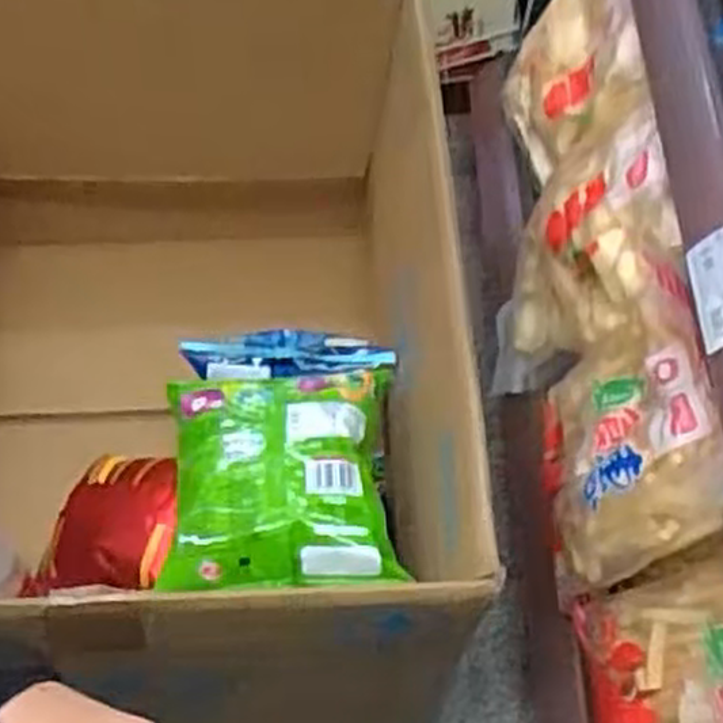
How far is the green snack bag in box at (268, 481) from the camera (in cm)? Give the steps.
Endpoints: (158, 576), (410, 576)
True size ≈ 16.8 cm
Size in pixels = 410 - 158 = 252 px
Focal length ≈ 1070 px
Distance = focal length × true size / size in pixels = 1070 × 16.8 / 252 = 71.3 cm
